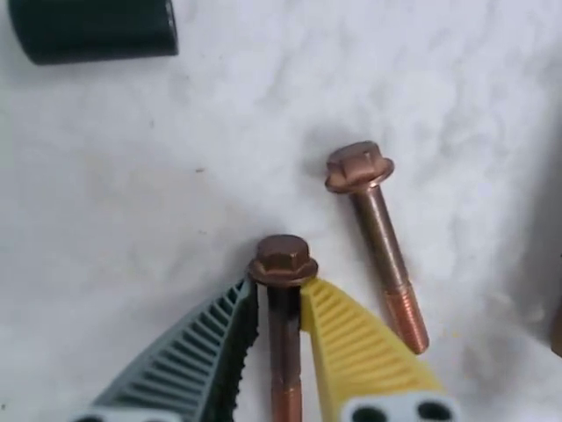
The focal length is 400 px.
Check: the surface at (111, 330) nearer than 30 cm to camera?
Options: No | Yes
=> Yes
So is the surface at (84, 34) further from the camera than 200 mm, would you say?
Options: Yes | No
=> No
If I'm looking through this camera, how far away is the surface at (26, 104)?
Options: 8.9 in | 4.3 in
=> 4.3 in
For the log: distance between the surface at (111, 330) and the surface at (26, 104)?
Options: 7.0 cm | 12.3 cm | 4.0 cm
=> 7.0 cm
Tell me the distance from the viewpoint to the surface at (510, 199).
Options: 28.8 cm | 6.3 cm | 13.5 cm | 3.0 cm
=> 13.5 cm
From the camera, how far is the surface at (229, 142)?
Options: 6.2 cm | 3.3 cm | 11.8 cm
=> 11.8 cm
